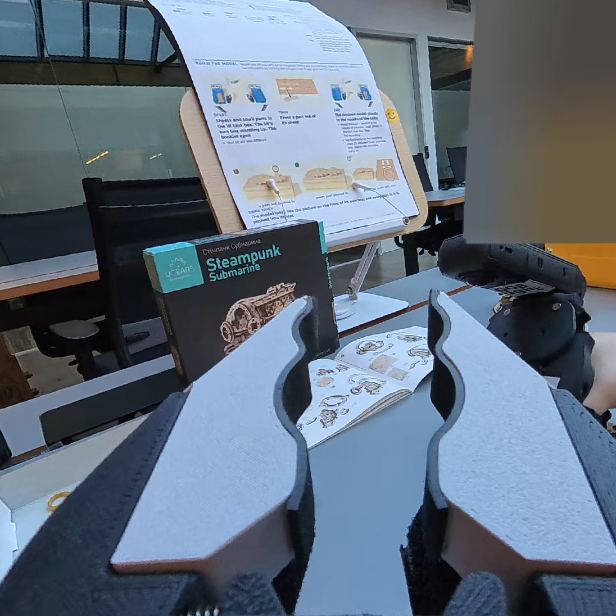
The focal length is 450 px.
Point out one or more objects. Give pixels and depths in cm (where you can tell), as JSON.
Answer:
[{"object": "printed instruction sheet", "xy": [286, 103], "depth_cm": 64.6}, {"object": "open booklet", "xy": [367, 377], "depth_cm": 47.6}, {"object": "dark kit box", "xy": [239, 302], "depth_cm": 51.1}, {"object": "white shallow box", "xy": [3, 529]}]

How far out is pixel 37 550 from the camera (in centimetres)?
6.9

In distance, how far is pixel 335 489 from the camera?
1.084 ft

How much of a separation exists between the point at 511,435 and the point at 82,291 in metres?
1.846

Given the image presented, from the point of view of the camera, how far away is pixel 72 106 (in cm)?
403.1

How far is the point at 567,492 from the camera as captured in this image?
0.065 meters

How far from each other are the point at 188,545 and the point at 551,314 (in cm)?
28.9

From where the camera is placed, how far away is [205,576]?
0.208 feet

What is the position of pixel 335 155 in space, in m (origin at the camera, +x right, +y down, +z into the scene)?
(0.048, -0.212, 0.665)

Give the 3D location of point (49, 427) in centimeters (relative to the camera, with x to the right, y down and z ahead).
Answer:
(-27.2, 13.5, 53.3)

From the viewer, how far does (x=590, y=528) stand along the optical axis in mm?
59

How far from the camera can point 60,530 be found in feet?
0.236

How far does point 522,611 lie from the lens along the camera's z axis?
2.32 inches
